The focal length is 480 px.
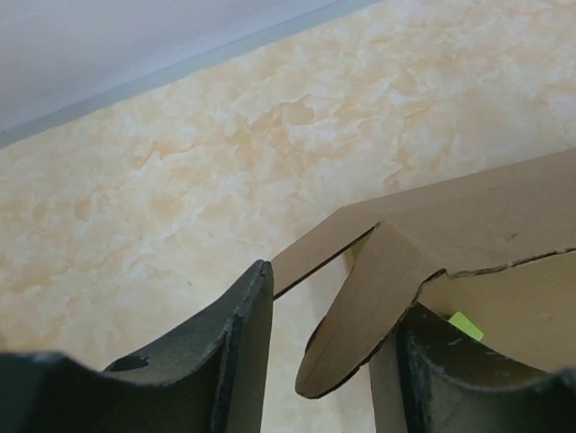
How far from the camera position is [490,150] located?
1.262ft

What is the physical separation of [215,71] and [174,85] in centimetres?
3.9

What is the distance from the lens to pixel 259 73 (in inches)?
17.19

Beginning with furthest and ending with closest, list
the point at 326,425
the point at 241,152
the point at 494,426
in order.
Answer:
the point at 241,152 > the point at 326,425 > the point at 494,426

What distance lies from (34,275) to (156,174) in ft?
0.418

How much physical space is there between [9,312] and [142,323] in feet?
0.366

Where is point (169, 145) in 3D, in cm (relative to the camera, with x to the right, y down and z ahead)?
(-10.3, -6.2, 42.3)

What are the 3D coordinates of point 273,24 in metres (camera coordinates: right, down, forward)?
(-0.013, -0.182, 0.450)

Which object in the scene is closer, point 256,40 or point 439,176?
point 439,176

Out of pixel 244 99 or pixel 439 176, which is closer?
pixel 439 176

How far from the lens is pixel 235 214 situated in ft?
1.295

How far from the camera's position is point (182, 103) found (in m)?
0.436

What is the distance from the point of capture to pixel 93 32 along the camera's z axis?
0.395m

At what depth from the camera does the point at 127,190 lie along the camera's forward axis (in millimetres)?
414

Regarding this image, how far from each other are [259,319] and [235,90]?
1.153 ft

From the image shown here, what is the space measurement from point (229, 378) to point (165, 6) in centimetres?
38.7

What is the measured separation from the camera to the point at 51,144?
17.27 inches

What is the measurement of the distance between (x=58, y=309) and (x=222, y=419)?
0.362 metres

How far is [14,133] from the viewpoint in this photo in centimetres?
44.9

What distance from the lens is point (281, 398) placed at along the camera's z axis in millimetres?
344

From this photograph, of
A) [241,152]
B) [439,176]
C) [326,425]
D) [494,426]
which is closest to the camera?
[494,426]

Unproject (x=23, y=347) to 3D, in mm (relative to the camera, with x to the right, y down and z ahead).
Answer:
(-206, 102, 381)

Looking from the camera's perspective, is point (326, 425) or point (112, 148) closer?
point (326, 425)
